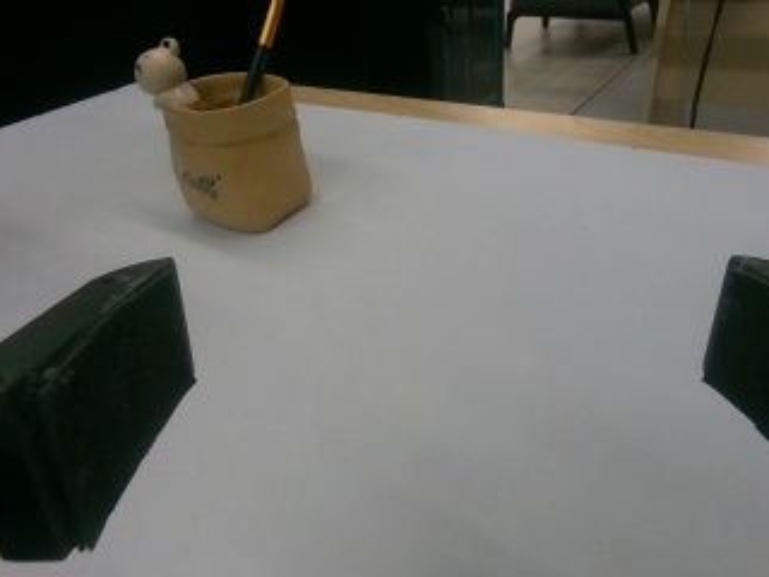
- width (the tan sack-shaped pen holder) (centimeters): 8
